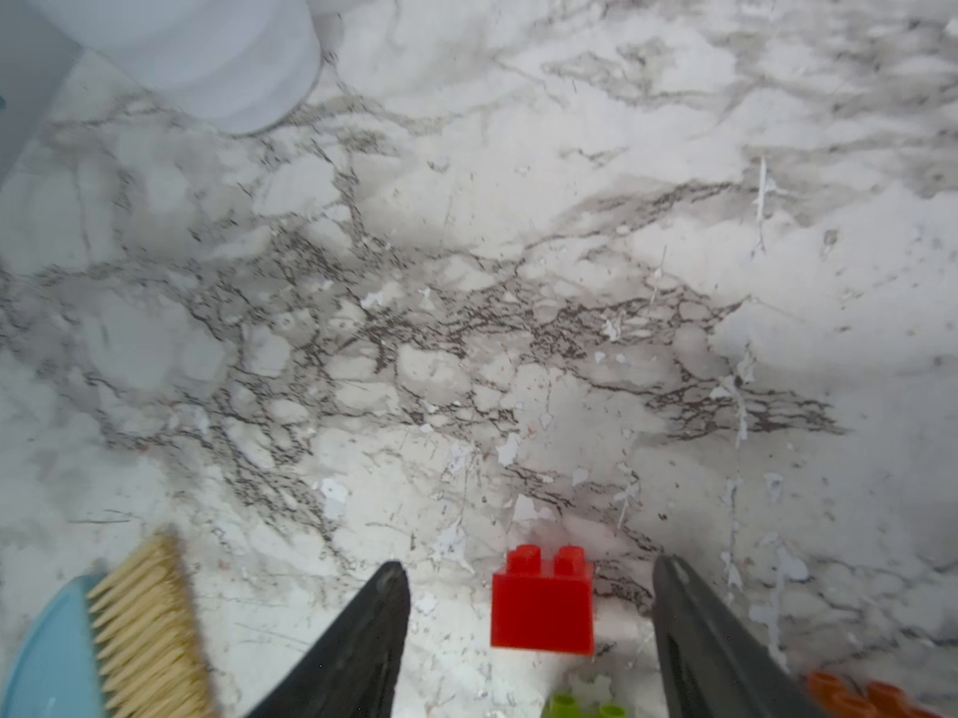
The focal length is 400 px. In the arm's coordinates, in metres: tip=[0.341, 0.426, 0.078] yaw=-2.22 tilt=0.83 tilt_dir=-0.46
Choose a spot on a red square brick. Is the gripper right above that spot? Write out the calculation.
Red square brick: pixel (544, 603)
Spot straight below the gripper: (546, 567)
Error right in the picture ≈ -0.001 m
Error up in the picture ≈ -0.009 m
Picture right, in the arm's axes = (cos(yaw), sin(yaw)) = (cos(-2.22), sin(-2.22)) = (-0.605, -0.797)
Picture up, in the arm's axes = (-sin(yaw), cos(yaw)) = (0.797, -0.605)
Move = error right * picture right + error up * picture up = -0.001 * (-0.605, -0.797) + (-0.009) * (0.797, -0.605) = (-0.007, 0.006) m
Goal = tip + move = (0.341, 0.426) + (-0.007, 0.006) = (0.334, 0.432) m
Distance to move = sqrt((-0.007)^2 + 0.006^2) = 0.009 m
Lined up (within 0.02 m)? 0.009 < 0.02, so yes
